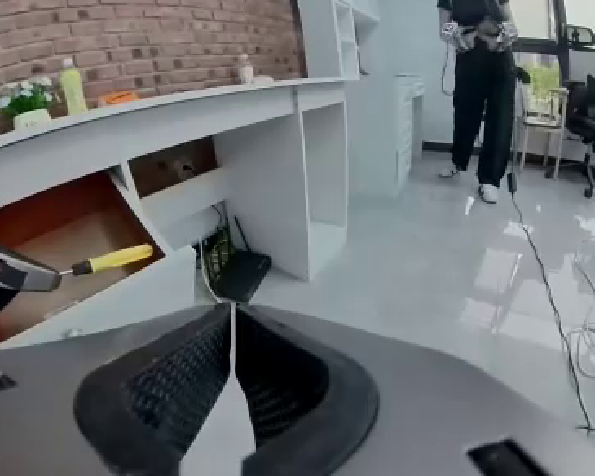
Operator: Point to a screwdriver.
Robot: (x=114, y=260)
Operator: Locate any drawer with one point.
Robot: (x=49, y=237)
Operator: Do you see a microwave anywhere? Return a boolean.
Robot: false
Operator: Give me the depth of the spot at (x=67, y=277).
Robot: The range from the camera to the spot at (x=67, y=277) is 298mm.
